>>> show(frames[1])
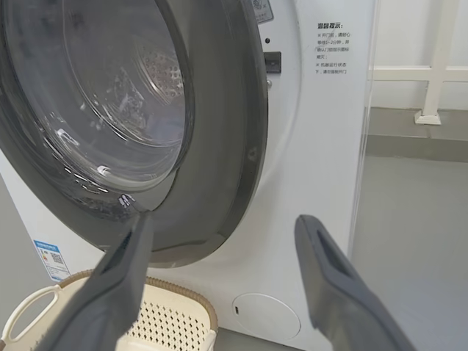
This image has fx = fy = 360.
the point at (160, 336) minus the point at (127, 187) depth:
11.2 cm
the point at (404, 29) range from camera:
101.5 cm
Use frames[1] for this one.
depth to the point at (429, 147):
106.0 cm
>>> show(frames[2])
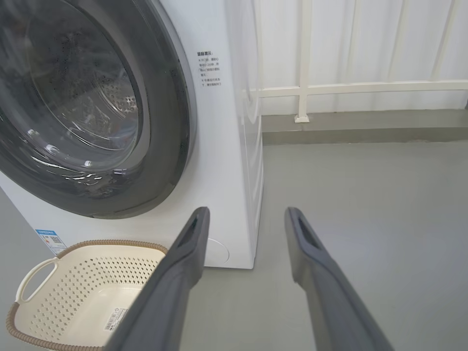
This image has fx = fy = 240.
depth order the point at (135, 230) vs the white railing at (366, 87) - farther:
the white railing at (366, 87)
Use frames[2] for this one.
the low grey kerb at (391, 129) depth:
104.6 cm
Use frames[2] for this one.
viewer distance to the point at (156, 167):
39.1 cm
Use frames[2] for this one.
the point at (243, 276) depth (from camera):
57.3 cm
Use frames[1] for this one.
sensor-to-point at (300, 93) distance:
35.3 cm
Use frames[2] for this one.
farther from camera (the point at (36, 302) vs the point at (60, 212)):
the point at (60, 212)
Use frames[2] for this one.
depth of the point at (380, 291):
50.2 cm
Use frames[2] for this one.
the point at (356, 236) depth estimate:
64.1 cm
